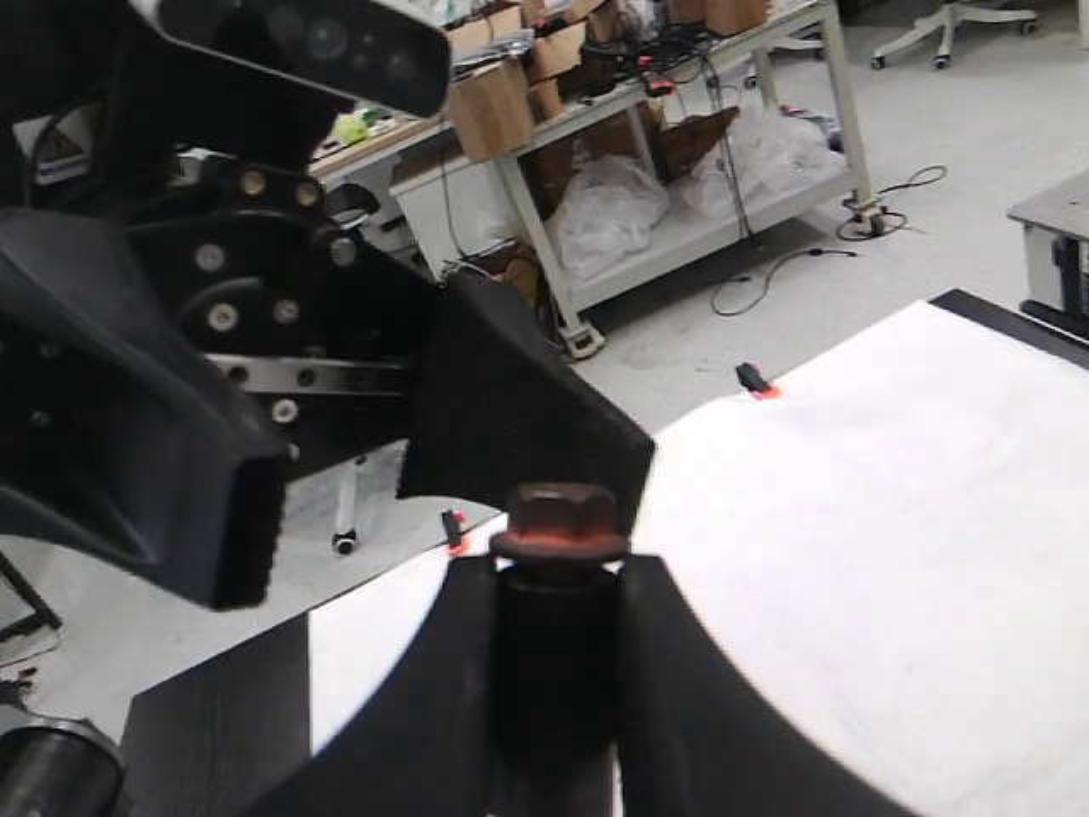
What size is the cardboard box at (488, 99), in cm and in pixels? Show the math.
Real span ≈ 21.4 cm
Endpoints: (478, 71), (508, 151)
Span in the image = √((508 - 478)² + (151 - 71)²) = 85 px
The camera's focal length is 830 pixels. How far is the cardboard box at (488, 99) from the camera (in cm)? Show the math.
Distance from the camera = focal length · real span / span in the image = 830 · 21.4 / 85 = 209.0 cm
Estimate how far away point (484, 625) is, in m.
0.09
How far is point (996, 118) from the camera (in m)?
2.92
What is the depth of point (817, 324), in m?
2.26
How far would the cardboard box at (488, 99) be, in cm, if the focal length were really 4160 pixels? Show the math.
Distance from the camera = focal length · real span / span in the image = 4160 · 21.4 / 85 = 1047.3 cm
